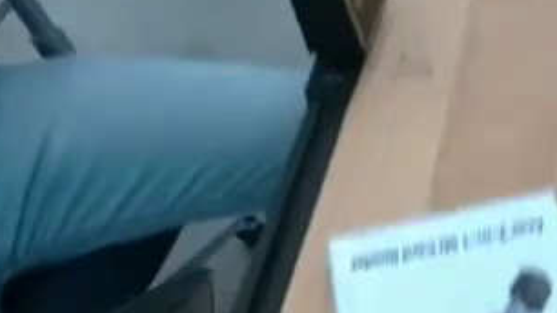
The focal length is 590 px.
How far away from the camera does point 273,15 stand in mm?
1593

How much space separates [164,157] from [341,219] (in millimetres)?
387

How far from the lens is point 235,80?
619 millimetres

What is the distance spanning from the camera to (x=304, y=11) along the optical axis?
0.876 ft

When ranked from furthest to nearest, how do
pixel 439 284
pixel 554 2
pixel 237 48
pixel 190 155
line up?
pixel 237 48
pixel 190 155
pixel 554 2
pixel 439 284

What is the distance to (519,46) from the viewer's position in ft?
0.875

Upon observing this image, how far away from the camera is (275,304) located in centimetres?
22.5

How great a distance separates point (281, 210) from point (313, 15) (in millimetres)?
88

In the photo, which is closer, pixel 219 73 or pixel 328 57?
pixel 328 57

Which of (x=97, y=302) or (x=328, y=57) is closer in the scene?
(x=328, y=57)

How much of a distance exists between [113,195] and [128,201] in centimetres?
1.5

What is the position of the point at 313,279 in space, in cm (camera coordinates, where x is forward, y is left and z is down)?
(22.5, -1.4, 4.8)

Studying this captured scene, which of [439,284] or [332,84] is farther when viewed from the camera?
[332,84]

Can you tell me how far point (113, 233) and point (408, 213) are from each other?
459 mm

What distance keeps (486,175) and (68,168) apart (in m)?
0.474

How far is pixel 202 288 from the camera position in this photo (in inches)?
3.91

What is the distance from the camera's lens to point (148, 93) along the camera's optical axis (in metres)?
0.617

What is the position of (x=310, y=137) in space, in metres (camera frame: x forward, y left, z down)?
(0.272, -0.015, -0.008)

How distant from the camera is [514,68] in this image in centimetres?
26.0

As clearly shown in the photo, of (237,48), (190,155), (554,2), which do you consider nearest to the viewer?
(554,2)

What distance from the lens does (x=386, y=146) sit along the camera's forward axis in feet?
0.832

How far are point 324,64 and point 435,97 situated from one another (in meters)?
0.058

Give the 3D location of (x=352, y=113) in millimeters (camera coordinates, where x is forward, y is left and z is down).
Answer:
(271, -35, -19)
